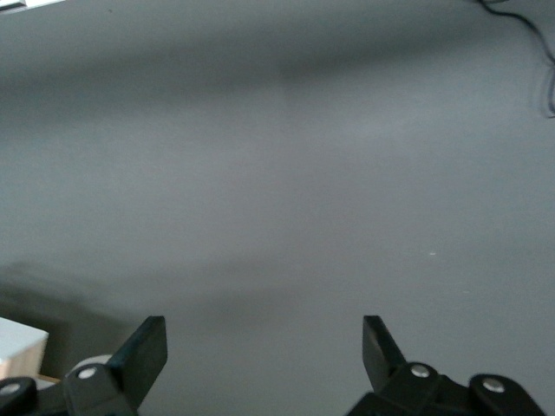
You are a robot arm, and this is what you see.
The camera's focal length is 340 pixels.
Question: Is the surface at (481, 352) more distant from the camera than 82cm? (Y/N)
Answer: N.

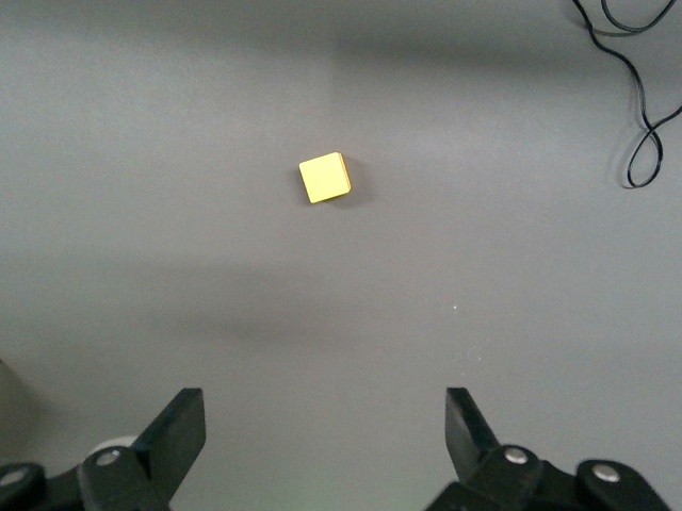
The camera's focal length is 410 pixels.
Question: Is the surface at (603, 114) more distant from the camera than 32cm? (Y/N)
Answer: Y.

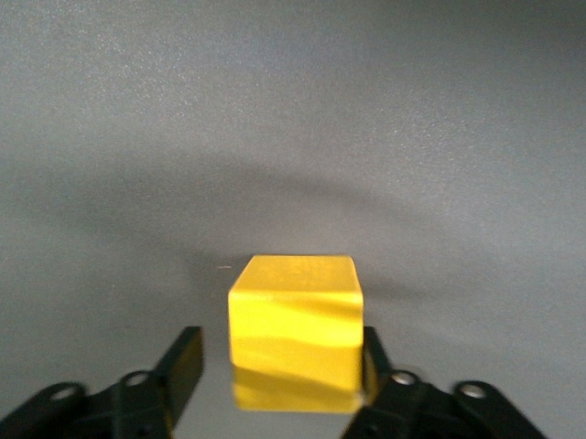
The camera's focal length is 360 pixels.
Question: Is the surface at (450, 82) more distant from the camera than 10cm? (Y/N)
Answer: Y.

